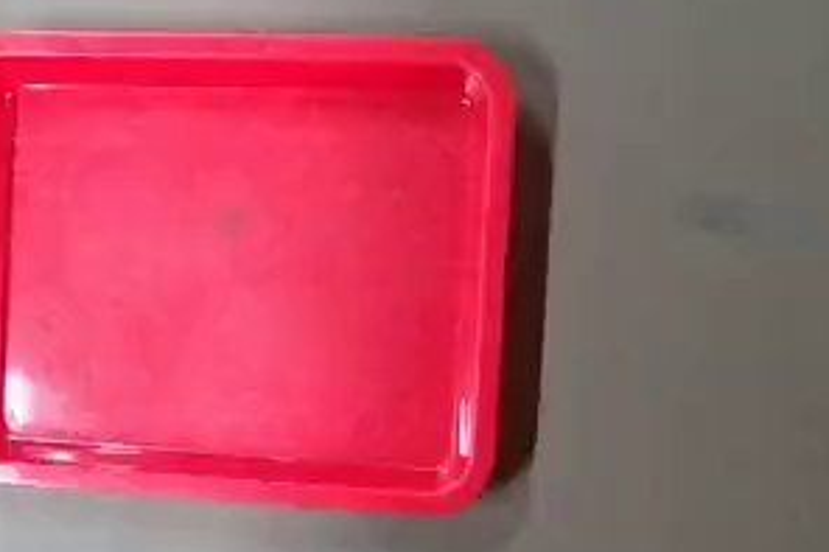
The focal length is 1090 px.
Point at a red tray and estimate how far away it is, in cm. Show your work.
Position in the image: (219, 247)
Opposite edges: (207, 493), (237, 35)
Span in the image = √((237 − 207)² + (493 − 35)²) = 459 px
True span ≈ 26.1 cm
Distance from the camera = focal length × true span ÷ span in the image = 1090 × 26.1 ÷ 459 = 62.0 cm
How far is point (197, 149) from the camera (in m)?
0.646
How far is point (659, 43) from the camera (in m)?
0.611
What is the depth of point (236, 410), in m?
0.649
